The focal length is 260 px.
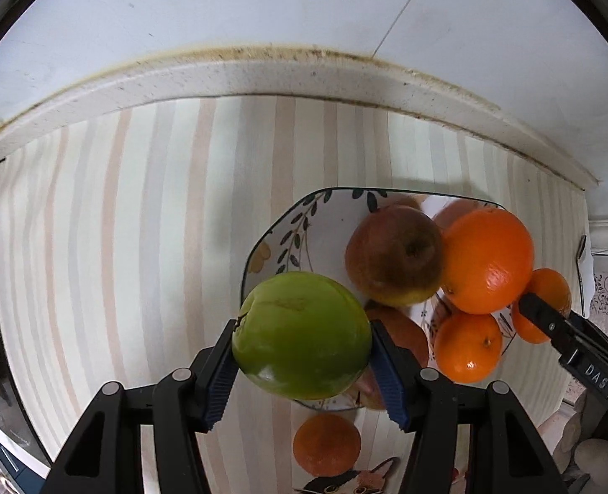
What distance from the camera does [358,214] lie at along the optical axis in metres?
0.172

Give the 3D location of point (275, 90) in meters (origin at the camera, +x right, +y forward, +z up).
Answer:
(-0.022, 0.177, 0.126)

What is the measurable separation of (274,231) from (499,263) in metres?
0.145

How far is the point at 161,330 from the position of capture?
16.8cm

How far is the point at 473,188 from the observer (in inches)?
8.29

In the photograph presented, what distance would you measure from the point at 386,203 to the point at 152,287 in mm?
181

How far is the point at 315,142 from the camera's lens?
187mm

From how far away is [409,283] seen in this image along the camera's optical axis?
129 millimetres

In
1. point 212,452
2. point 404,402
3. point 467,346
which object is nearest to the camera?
point 404,402

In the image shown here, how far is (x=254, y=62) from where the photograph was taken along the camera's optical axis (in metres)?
0.142

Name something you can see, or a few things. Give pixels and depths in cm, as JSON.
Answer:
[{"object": "smaller orange", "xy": [467, 347], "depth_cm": 14.8}, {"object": "large orange", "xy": [486, 259], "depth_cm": 13.2}, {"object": "green apple", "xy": [301, 334], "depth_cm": 7.9}, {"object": "plate", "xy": [289, 232], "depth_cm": 16.2}, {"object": "reddish fruit", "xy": [402, 332], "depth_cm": 13.7}, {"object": "striped cloth", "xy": [134, 223], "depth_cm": 16.6}]

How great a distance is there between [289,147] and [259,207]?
0.169 ft

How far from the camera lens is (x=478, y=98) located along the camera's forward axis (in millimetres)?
167

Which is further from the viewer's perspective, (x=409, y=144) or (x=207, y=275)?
(x=409, y=144)

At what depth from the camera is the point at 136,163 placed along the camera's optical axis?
0.166 m

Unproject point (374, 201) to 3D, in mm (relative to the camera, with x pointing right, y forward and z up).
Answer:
(48, 168, 31)

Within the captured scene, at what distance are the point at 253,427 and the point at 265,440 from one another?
1.9cm

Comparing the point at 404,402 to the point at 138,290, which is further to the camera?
the point at 138,290
